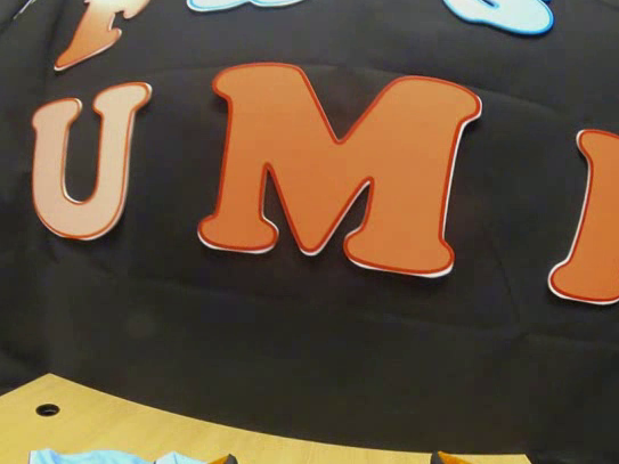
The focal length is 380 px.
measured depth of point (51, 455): 13.7 inches
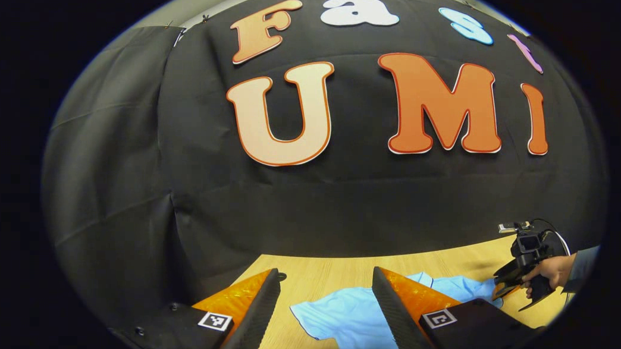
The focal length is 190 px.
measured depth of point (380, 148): 18.2 inches
